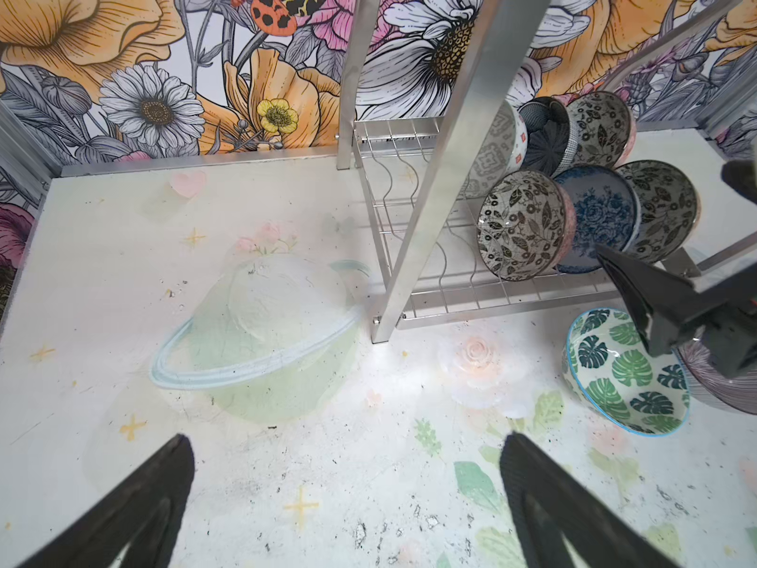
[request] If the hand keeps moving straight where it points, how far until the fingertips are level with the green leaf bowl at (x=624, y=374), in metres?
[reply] 0.214 m
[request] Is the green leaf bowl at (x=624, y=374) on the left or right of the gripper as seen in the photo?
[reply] Right
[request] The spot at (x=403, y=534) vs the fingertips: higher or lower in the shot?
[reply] Lower
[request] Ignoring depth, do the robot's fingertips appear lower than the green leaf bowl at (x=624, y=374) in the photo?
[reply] Yes
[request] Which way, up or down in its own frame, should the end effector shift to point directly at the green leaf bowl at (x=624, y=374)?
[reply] Down
